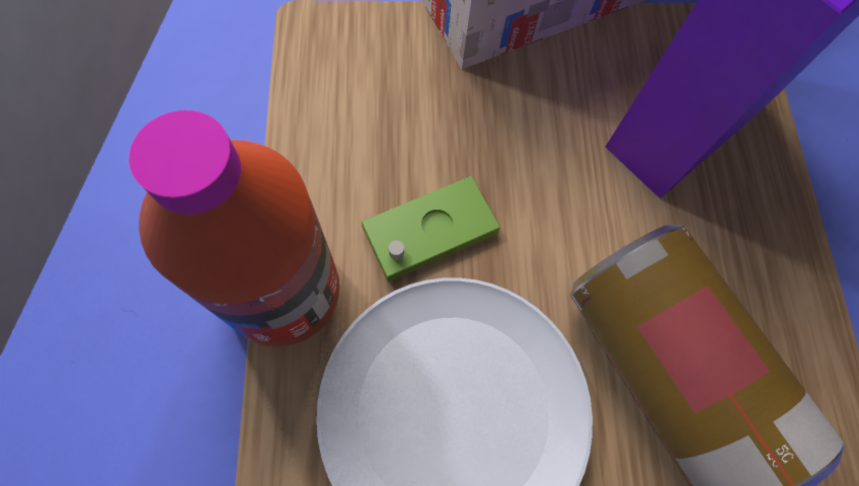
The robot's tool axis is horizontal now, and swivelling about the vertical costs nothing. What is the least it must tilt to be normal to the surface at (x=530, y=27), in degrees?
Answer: Approx. 0 degrees.
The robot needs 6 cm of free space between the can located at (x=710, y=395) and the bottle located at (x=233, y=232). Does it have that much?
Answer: Yep.
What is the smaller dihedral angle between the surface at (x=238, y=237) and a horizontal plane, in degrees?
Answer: Approx. 58 degrees.
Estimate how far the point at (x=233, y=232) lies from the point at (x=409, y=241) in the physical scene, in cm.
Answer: Approx. 14 cm.
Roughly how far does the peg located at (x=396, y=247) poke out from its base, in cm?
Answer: Approx. 1 cm.
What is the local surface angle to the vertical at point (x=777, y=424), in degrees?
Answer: Approx. 86 degrees.
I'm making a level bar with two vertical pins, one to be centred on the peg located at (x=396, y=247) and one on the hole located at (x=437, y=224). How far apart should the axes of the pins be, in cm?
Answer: Approx. 3 cm.
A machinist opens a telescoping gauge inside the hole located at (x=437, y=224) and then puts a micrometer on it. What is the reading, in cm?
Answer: Approx. 2 cm.
